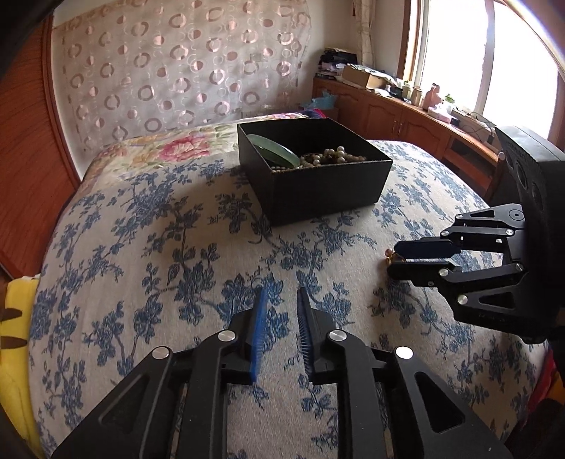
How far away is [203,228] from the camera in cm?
19.0

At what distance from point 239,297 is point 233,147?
0.939 m

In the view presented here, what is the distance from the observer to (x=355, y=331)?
133 mm

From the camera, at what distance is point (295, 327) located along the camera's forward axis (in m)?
0.135

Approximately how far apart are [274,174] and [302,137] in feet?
0.466

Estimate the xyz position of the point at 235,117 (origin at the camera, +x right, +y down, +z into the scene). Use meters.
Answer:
(-0.446, -1.166, 1.793)

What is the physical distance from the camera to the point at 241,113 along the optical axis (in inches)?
70.32

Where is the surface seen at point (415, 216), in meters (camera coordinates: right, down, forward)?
(0.154, -0.027, 0.218)

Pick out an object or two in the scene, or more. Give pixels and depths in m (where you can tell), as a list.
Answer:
- black box (320, 189): 0.177 m
- ring (390, 256)
- window counter (424, 106)
- flowered cloth (159, 247): 0.173 m
- floral bed (170, 145): 0.964 m
- green bangle (275, 150)

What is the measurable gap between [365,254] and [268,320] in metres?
0.099

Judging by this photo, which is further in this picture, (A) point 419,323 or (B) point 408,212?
(B) point 408,212

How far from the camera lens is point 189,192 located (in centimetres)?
22.5

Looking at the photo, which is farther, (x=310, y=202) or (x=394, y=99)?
(x=394, y=99)

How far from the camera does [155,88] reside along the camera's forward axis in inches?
49.21

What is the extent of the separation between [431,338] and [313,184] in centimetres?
15.6

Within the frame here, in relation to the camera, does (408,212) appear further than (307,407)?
Yes

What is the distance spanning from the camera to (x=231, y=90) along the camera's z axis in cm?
158.2

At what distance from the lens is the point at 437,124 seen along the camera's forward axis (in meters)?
0.916
